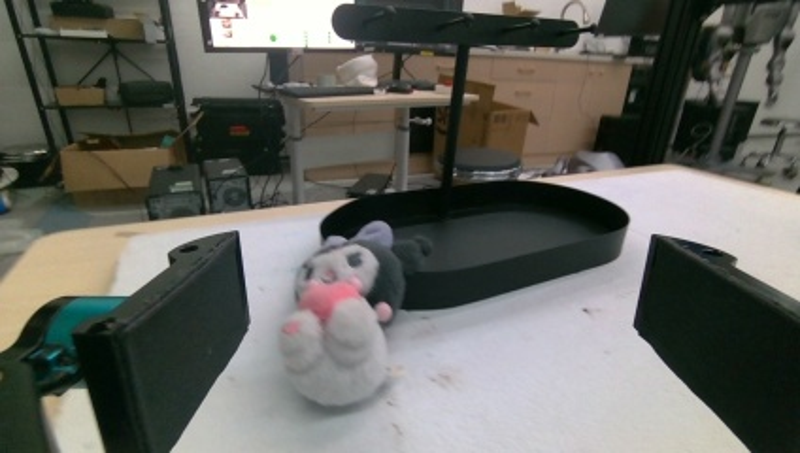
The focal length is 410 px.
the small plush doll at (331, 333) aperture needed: 4.4 centimeters
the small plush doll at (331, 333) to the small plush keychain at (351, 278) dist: 4.1 centimeters
